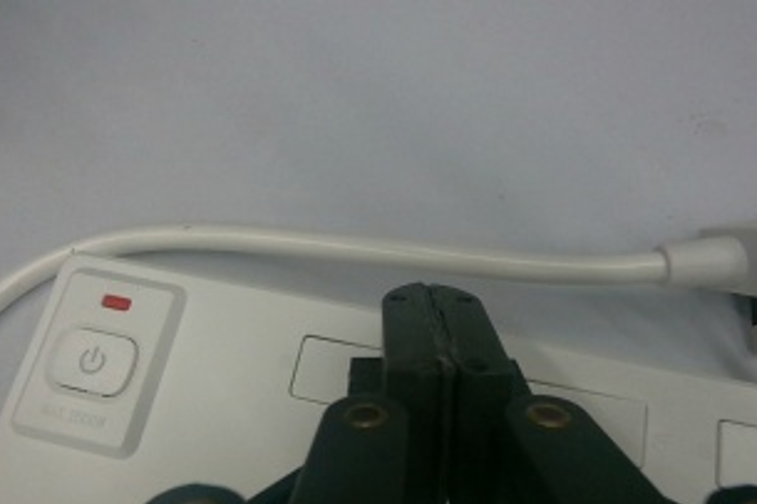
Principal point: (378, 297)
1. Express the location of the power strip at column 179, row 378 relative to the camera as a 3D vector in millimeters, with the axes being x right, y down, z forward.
[-43, 18, 117]
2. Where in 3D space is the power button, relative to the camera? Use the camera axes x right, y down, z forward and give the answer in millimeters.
[-62, 13, 117]
